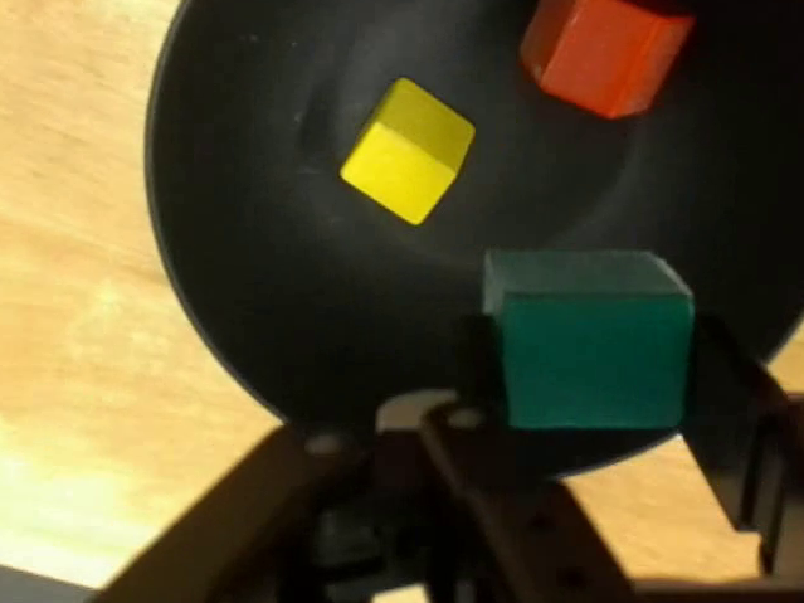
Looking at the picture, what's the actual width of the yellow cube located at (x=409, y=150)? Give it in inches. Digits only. 1.1
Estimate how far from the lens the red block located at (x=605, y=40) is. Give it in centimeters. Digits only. 22.8
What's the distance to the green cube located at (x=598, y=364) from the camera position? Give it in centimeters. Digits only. 15.7
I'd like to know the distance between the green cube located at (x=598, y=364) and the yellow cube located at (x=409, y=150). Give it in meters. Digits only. 0.117
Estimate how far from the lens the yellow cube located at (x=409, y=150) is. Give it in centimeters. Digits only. 25.6
